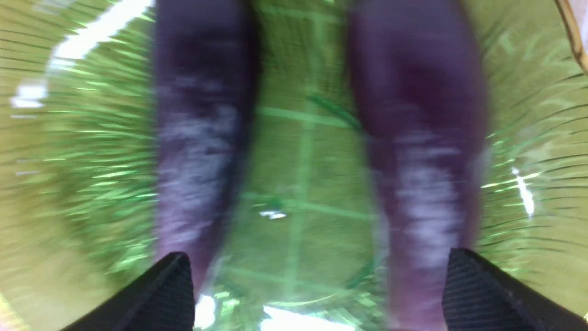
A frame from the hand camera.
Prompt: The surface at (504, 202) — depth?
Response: 16.4 centimeters

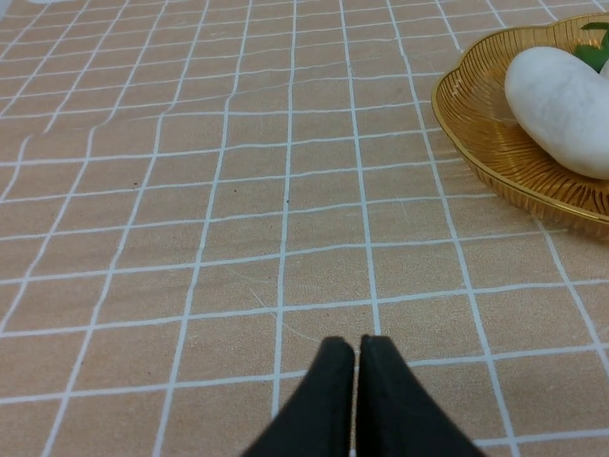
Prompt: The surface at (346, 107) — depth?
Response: 43.4 centimeters

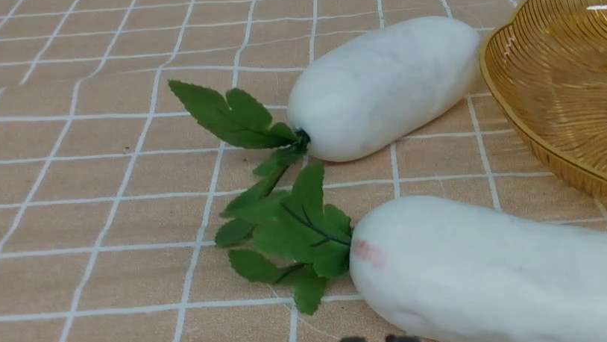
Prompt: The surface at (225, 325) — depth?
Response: 28.1 centimeters

